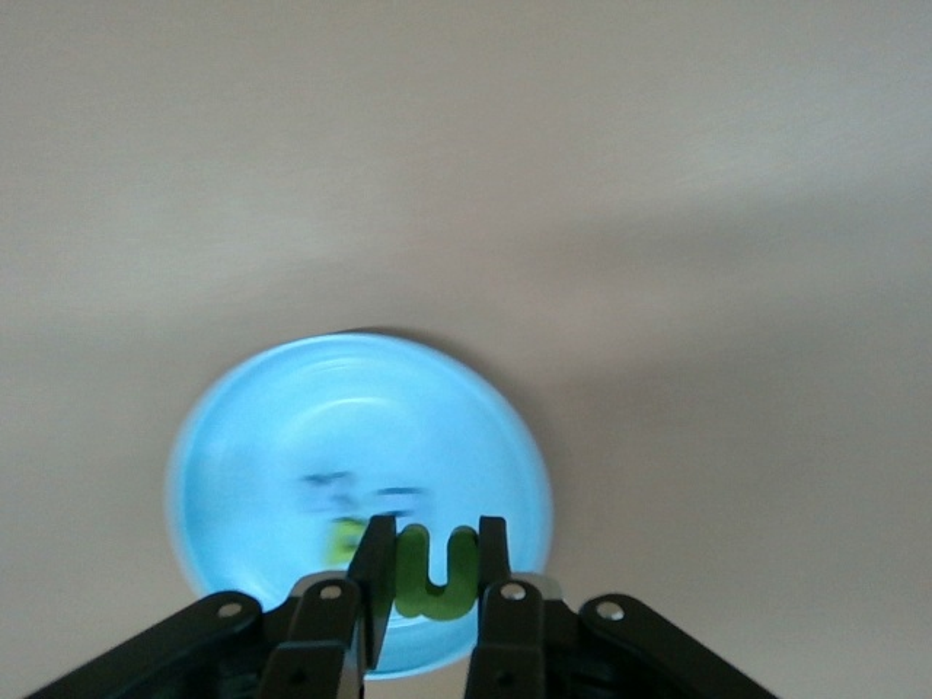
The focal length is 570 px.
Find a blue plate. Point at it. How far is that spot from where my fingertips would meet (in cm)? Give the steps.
Where the fingertips would meet: pixel (435, 569), depth ≈ 16.4 cm
Blue plate: pixel (335, 430), depth ≈ 31.5 cm
Ahead = object depth - fingertip depth = 31.5 - 16.4 = 15.1 cm
Right of the fingertips ≈ -6.5 cm
Down from the fingertips ≈ -2.1 cm
Distance = √(ahead² + right² + down²) = √(15.1² + (-6.5)² + (-2.1)²) = 16.6 cm
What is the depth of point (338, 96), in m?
0.283
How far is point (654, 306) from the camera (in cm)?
30.1
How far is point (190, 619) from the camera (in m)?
0.106
